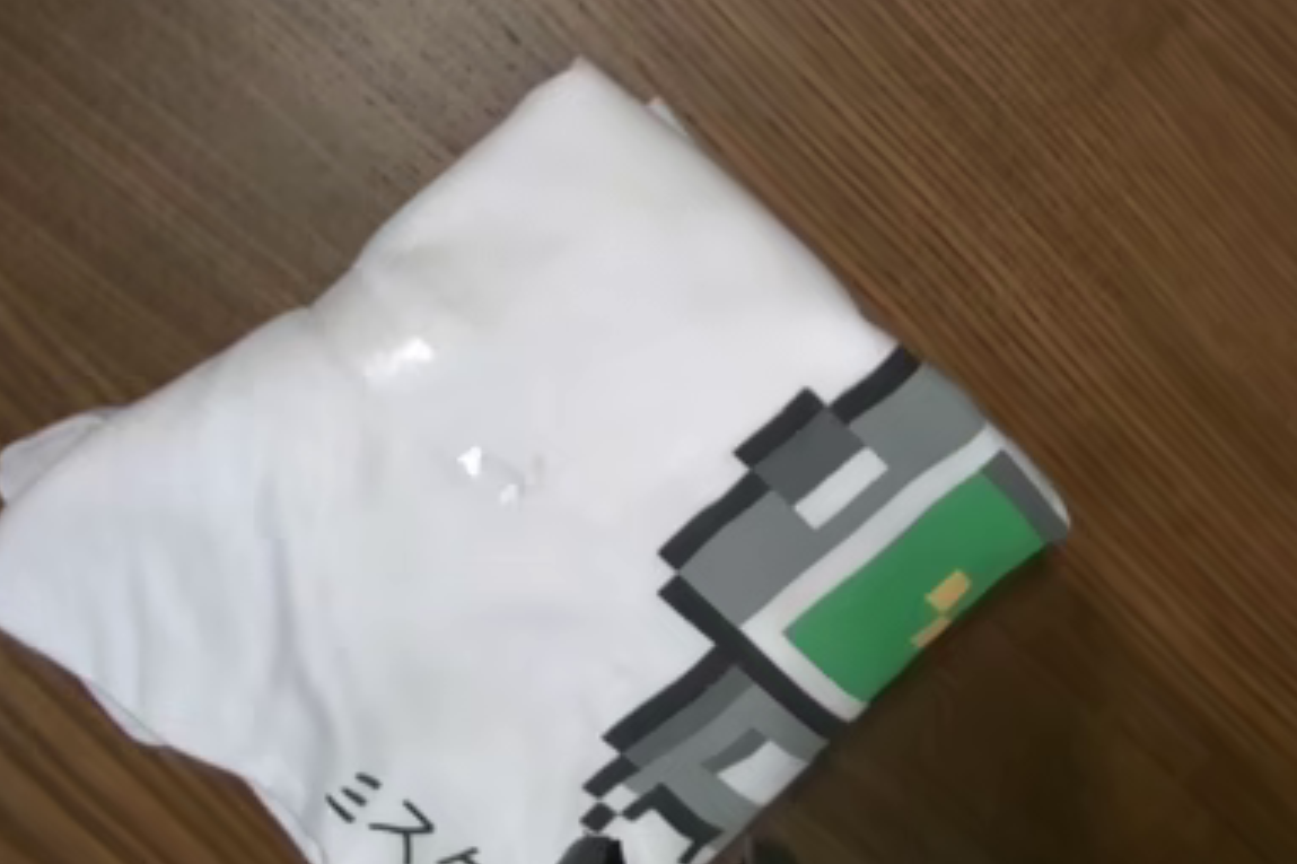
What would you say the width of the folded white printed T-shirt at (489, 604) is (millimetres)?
around 167 mm
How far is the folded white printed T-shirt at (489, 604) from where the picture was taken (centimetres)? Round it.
around 22 cm
